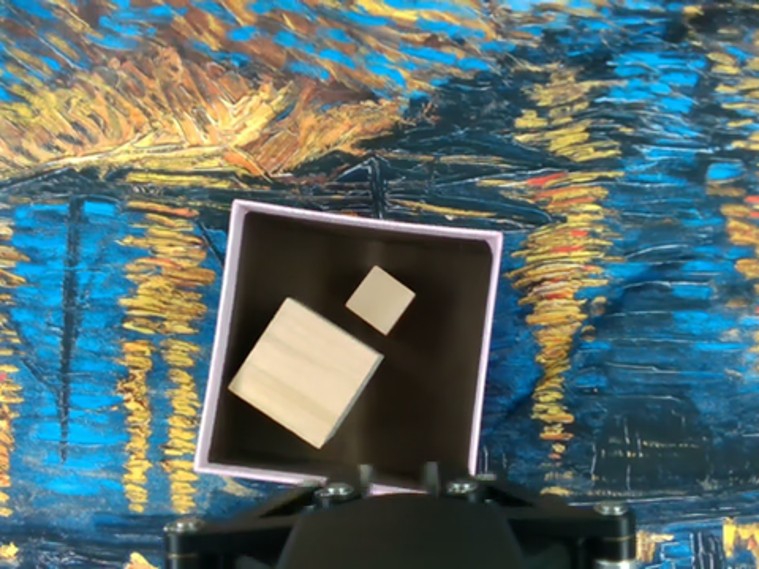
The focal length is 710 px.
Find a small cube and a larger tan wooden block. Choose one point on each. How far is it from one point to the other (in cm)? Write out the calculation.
Small cube: pixel (383, 297), depth ≈ 42.3 cm
Larger tan wooden block: pixel (305, 372), depth ≈ 39.3 cm
Difference in the image plane ≈ 5.8 cm
Depth difference = 42.3 - 39.3 = 3.0 cm
Total distance = √(difference in the image plane² + depth difference²) = √(5.8² + 3.0²) = 6.5 cm
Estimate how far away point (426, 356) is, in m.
0.444
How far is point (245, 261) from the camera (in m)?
0.417
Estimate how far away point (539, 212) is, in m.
0.452
